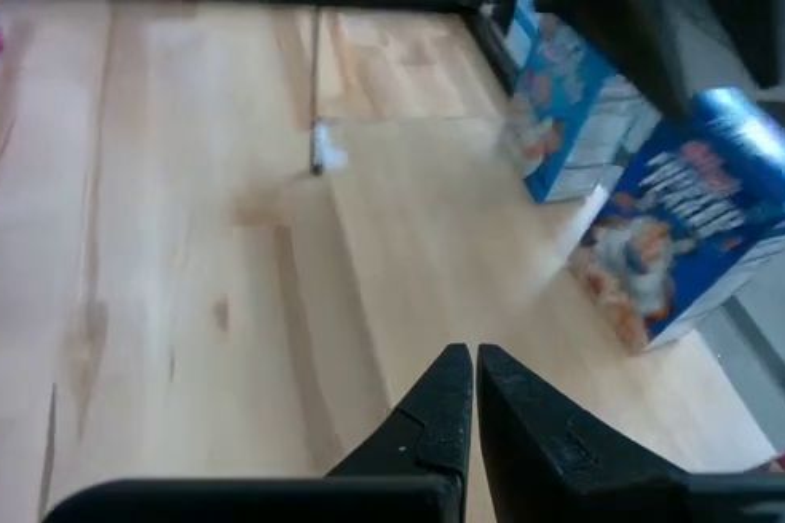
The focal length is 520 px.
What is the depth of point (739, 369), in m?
1.461
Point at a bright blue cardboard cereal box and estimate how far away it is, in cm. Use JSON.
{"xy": [726, 188], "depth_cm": 22.4}
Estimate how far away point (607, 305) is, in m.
0.311
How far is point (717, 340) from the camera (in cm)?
151.2
